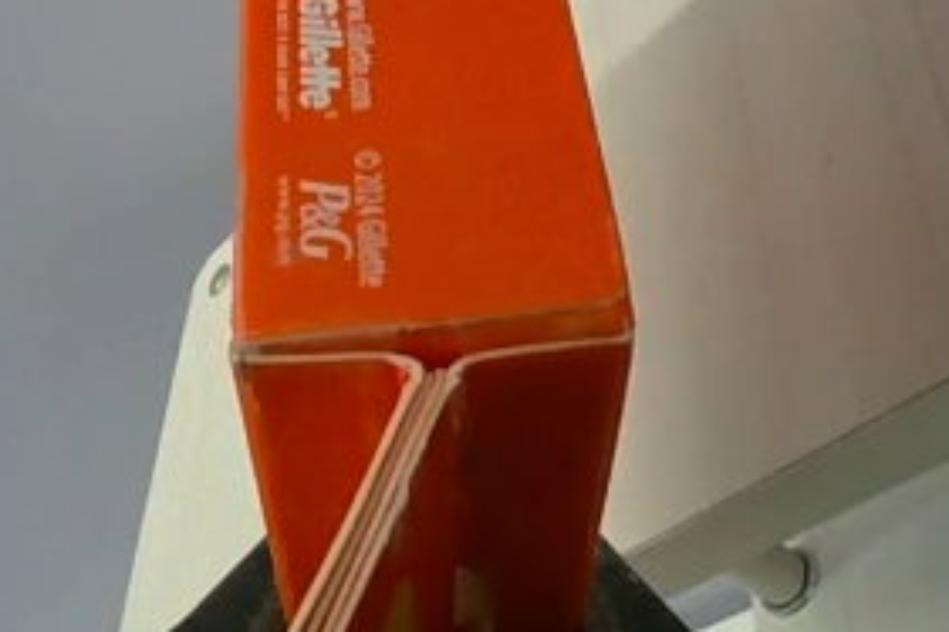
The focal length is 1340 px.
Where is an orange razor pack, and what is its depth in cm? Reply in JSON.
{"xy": [417, 201], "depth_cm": 8.7}
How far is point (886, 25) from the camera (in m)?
0.217
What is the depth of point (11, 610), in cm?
73.0
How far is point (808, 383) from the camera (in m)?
0.196
